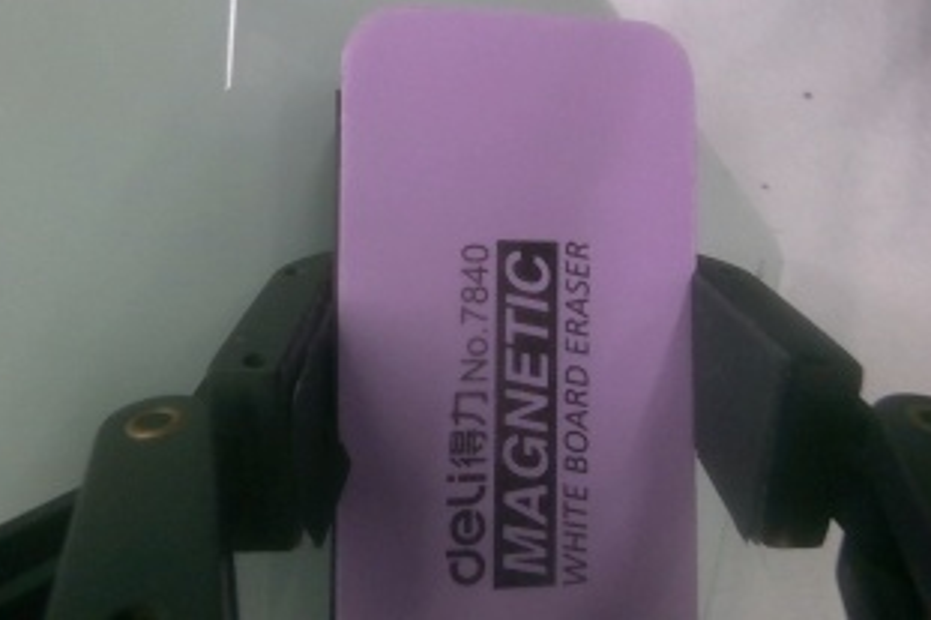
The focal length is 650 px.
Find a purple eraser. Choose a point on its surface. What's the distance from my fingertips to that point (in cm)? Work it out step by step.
Where the fingertips would meet: pixel (498, 304), depth ~ 11.4 cm
Purple eraser: pixel (516, 244), depth ~ 8.0 cm
Ahead = object depth - fingertip depth = 8.0 - 11.4 = -3.4 cm
Right of the fingertips ~ -0.1 cm
Down from the fingertips ~ -1.0 cm
Distance = sqrt(ahead**2 + right**2 + down**2) = sqrt((-3.4)**2 + (-0.1)**2 + (-1.0)**2) = 3.5 cm
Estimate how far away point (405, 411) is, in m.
0.076
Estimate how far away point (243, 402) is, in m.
0.065
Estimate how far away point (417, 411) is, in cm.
7.6
